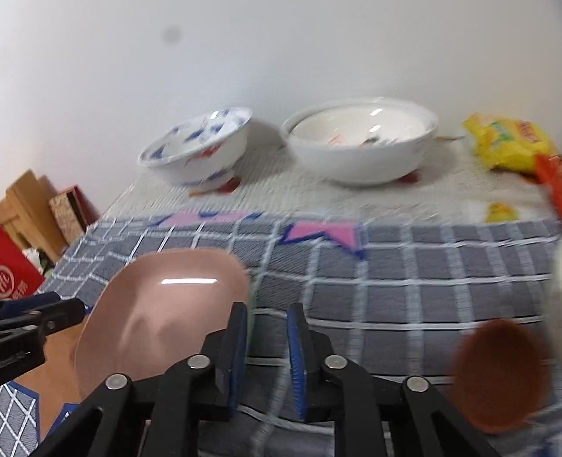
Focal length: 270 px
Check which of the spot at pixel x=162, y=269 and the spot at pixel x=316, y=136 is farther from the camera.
The spot at pixel x=316, y=136.
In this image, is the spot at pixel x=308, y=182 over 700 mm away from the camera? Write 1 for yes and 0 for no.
0
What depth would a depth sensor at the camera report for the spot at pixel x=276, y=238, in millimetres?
254 mm.
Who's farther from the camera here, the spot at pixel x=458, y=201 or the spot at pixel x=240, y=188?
The spot at pixel x=240, y=188.
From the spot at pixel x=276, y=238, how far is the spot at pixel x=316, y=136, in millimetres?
192 mm.
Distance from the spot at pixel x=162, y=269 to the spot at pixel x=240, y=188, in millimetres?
179 mm.
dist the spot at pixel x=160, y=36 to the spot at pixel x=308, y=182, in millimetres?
379 mm.
